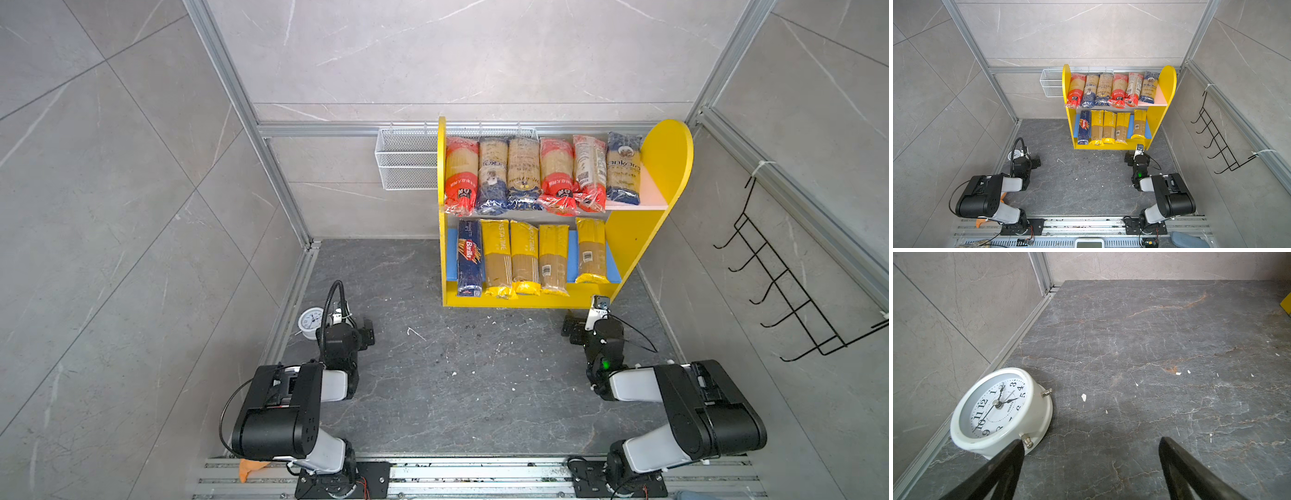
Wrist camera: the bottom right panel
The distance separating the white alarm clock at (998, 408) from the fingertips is 10.5 cm.
